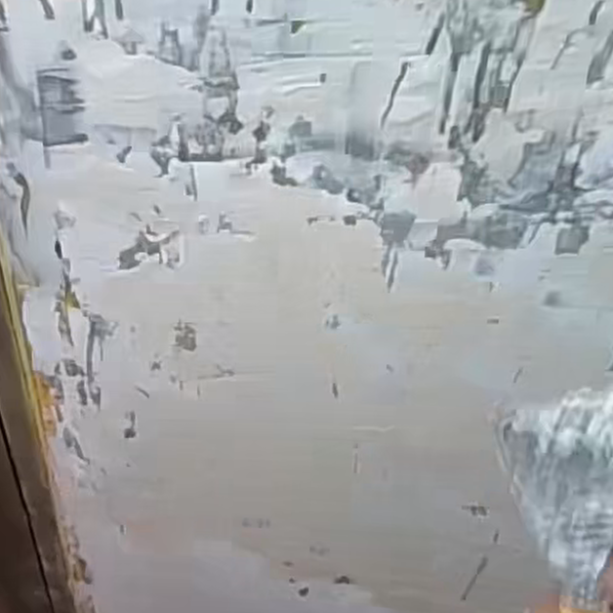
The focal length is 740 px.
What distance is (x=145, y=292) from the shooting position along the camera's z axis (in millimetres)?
498

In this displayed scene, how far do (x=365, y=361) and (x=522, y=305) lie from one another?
4.05 inches

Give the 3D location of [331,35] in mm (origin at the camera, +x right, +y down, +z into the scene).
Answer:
(8, -125, 387)

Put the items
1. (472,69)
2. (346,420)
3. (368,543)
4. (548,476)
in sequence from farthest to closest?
1. (368,543)
2. (346,420)
3. (472,69)
4. (548,476)

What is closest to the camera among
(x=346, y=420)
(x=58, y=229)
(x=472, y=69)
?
(x=472, y=69)

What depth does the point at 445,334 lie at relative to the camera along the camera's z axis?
499 mm

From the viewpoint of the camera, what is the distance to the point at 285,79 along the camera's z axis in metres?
0.401

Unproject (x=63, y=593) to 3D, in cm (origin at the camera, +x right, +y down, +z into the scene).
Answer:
(-29.8, 35.4, 84.6)

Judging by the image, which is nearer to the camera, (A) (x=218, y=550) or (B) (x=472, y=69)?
(B) (x=472, y=69)

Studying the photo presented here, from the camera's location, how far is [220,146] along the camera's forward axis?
42.8 cm

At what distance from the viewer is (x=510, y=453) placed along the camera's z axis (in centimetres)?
32.1

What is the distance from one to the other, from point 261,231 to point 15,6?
6.97 inches

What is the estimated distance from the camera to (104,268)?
489mm

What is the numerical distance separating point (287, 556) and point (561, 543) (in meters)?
0.421

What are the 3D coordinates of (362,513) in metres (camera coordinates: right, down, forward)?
(0.049, 0.181, 0.645)

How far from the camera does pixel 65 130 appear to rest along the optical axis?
16.87 inches

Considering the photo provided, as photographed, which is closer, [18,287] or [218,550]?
[18,287]

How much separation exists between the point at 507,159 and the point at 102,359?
11.93 inches

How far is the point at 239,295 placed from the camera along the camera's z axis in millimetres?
498

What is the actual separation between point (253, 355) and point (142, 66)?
212mm

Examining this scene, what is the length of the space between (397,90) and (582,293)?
0.537ft

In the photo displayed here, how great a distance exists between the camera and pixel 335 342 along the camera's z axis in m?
0.515

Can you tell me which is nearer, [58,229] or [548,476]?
[548,476]
